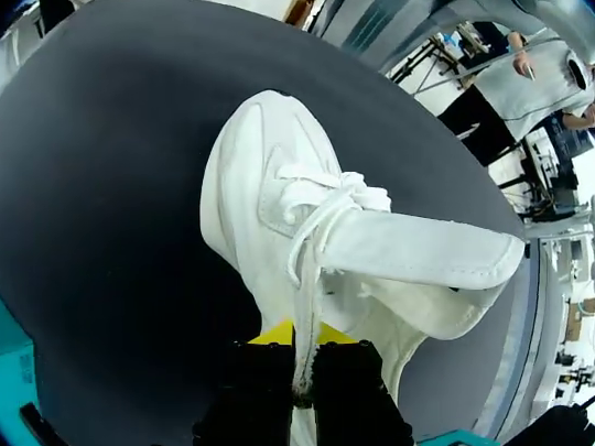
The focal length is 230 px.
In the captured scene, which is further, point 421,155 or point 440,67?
point 440,67

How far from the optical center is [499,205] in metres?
0.458

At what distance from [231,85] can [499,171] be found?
3.424 m

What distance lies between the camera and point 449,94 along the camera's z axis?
206.3 centimetres

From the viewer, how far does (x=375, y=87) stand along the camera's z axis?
14.19 inches

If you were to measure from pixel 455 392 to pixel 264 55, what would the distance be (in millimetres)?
697

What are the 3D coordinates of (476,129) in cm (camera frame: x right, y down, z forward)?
(91.5, -49.5, 86.4)

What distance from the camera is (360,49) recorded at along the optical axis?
555mm

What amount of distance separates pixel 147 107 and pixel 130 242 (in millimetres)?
172

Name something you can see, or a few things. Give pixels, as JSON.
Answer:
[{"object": "tongue", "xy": [439, 251]}]

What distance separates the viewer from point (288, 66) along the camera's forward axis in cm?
30.7

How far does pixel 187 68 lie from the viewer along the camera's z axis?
0.254 m

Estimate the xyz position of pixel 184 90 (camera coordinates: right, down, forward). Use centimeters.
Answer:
(-15.0, -17.5, 24.5)

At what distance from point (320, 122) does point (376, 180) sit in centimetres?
11.0

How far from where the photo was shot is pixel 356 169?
0.976ft

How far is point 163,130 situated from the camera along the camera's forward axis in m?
0.227

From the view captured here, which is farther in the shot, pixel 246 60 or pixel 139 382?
pixel 246 60
